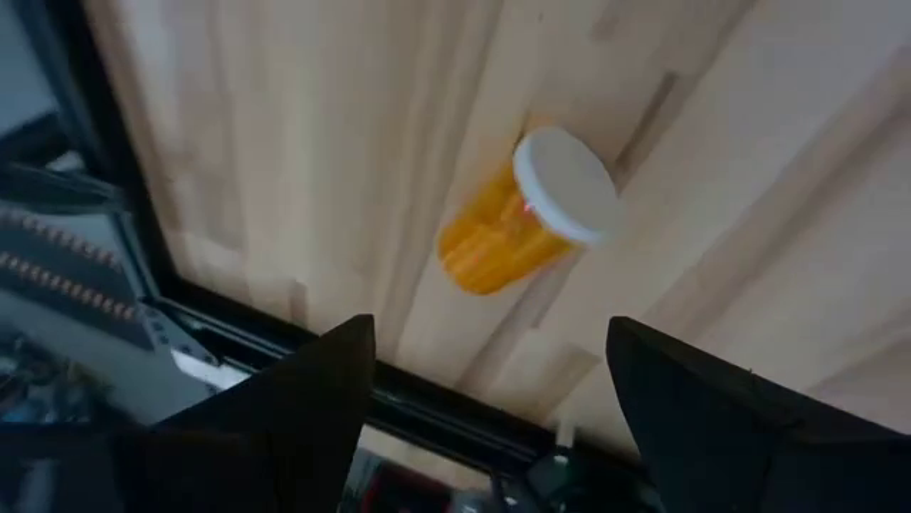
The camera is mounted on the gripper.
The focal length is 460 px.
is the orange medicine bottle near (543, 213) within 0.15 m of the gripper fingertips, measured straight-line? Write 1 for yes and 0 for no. 1
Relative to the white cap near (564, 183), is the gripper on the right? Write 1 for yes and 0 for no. 0
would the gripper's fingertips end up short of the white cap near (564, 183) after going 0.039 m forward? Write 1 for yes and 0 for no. 1
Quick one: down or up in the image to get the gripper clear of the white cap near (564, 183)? down
